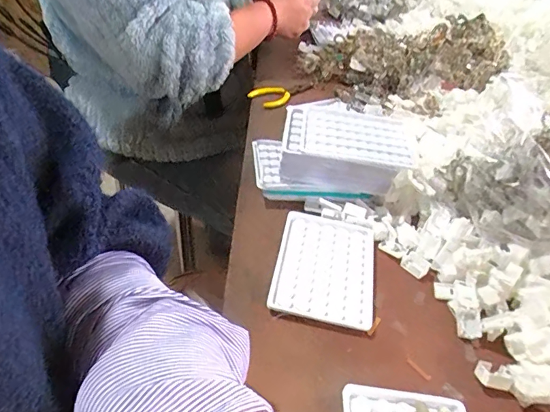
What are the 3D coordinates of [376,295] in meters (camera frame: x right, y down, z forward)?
(0.098, 0.087, 0.423)

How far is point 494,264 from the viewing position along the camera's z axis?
431 mm

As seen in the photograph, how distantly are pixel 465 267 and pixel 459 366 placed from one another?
10.3 centimetres

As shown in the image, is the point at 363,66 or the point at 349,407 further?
the point at 363,66

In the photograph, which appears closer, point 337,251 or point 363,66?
point 337,251

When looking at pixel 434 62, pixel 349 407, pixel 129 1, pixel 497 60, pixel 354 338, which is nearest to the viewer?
pixel 349 407

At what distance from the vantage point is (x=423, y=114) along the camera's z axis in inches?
25.63

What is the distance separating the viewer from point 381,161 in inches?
18.57

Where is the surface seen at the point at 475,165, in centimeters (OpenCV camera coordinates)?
(21.2, -4.3, 46.0)

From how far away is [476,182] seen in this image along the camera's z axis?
46.6 cm

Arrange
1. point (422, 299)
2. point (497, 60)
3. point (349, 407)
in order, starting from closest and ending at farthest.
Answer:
point (349, 407) → point (422, 299) → point (497, 60)

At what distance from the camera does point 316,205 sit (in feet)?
1.64

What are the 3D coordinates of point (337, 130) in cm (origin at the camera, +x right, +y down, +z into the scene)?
(7.2, -8.7, 50.3)

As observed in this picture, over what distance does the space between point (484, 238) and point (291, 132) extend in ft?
0.79

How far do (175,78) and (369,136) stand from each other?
1.070 ft

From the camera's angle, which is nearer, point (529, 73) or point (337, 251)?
point (337, 251)

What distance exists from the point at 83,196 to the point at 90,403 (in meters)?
0.13

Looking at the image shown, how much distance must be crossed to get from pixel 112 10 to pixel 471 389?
0.63 m

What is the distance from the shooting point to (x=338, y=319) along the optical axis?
1.272ft

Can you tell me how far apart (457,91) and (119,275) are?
0.58 meters

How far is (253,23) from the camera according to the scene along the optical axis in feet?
2.52

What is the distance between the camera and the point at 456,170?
480 mm

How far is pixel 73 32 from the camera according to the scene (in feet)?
2.50
